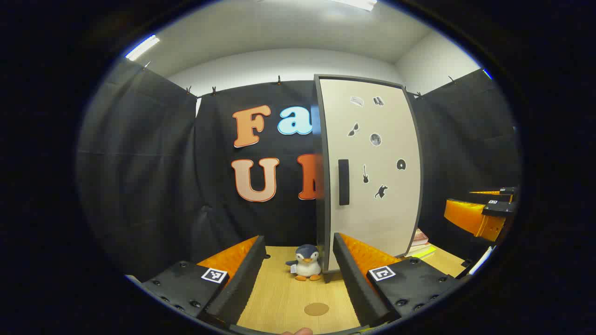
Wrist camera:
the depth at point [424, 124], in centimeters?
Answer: About 95.9 cm.
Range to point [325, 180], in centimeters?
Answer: Looks like 45.7 cm.
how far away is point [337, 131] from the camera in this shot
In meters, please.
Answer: It's roughly 0.452 m from the lens.
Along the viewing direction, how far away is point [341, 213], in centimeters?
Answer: Approximately 45.1 cm.
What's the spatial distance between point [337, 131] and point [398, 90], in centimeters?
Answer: It comes to 36.6 cm.
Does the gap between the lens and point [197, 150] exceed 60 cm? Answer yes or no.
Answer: yes
